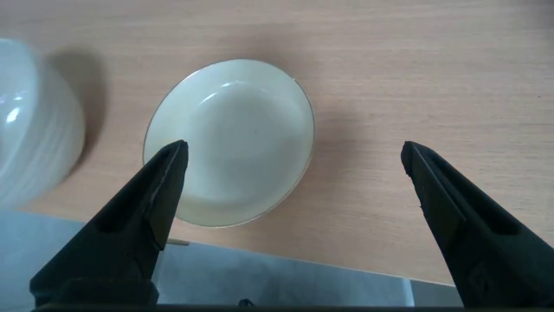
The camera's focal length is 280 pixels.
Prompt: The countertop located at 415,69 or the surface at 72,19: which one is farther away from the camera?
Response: The surface at 72,19 is further away.

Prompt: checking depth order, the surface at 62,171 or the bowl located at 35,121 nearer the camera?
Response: The bowl located at 35,121 is closer.

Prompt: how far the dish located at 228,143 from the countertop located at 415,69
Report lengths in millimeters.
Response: 163 mm

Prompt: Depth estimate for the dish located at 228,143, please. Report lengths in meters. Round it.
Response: The depth is 0.23 m.

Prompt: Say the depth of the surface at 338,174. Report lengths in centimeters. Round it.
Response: Depth: 21 cm.

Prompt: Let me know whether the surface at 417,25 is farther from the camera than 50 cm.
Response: no

